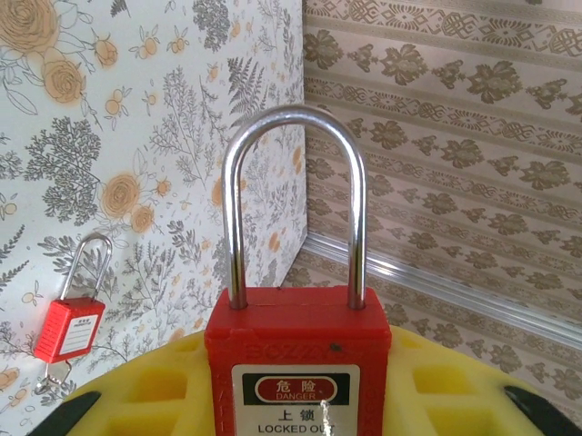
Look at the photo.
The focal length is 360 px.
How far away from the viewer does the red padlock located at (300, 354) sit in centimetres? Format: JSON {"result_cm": 7.5}
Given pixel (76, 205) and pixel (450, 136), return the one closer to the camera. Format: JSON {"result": "pixel (76, 205)"}
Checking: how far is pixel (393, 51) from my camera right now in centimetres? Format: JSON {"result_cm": 54.5}
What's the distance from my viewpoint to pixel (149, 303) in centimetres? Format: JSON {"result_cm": 40.5}
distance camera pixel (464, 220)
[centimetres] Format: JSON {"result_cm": 74.9}
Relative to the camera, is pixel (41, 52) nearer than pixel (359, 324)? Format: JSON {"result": false}
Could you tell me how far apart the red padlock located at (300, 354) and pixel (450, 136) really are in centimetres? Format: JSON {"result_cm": 62.9}
